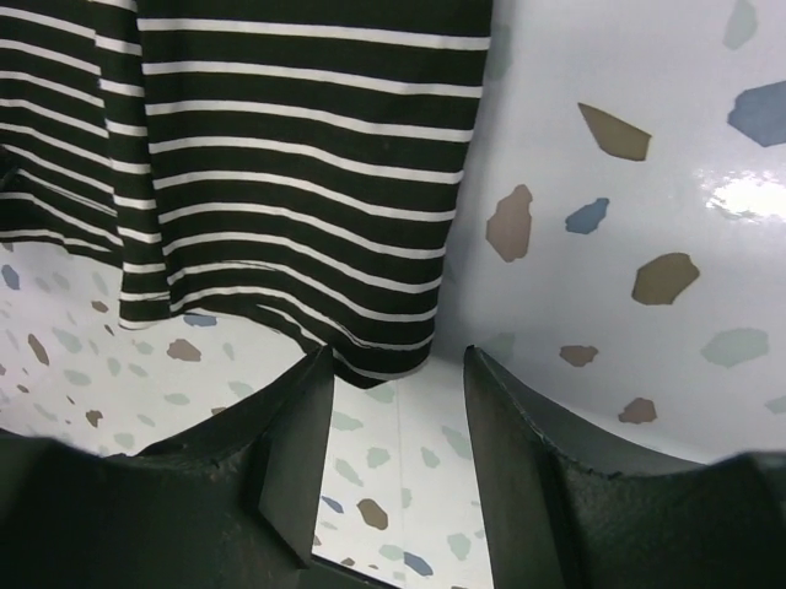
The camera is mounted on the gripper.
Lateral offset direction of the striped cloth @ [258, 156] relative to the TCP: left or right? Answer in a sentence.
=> Compared with the jaws, the striped cloth @ [258, 156] is off to the left.
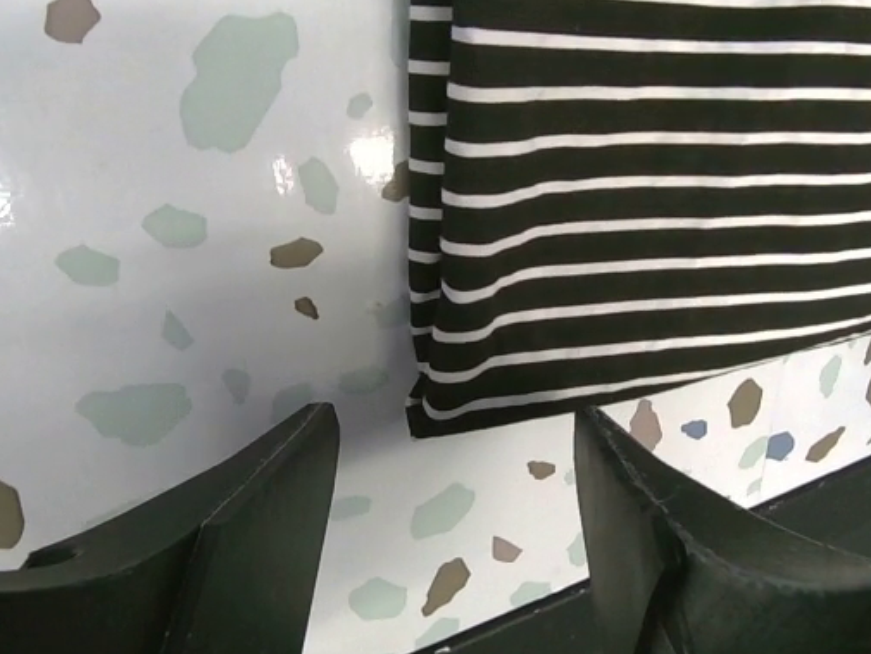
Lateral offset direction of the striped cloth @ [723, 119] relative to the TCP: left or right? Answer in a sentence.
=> Compared with the jaws, the striped cloth @ [723, 119] is off to the right.
